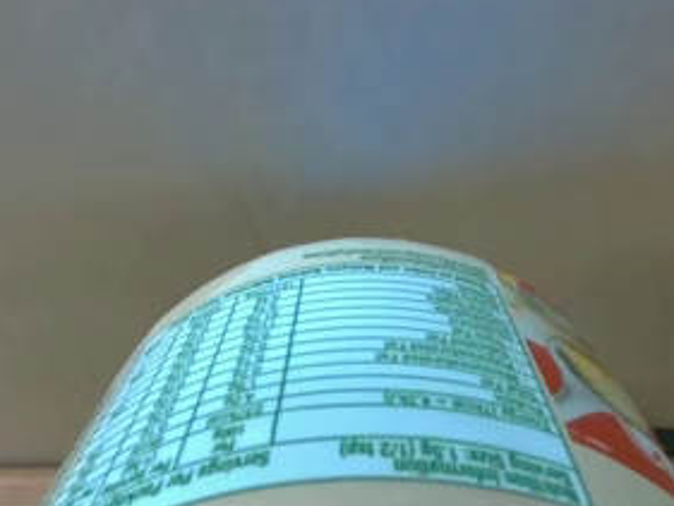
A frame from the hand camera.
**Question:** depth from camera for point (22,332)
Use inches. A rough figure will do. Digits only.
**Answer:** 10

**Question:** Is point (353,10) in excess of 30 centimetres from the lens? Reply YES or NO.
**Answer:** NO

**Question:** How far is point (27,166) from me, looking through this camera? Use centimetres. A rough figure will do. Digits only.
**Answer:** 20

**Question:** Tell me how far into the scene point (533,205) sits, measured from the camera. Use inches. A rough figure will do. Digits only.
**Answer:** 7

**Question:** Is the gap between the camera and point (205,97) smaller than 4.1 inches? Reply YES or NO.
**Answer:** NO

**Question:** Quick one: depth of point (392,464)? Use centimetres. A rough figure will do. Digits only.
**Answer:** 6

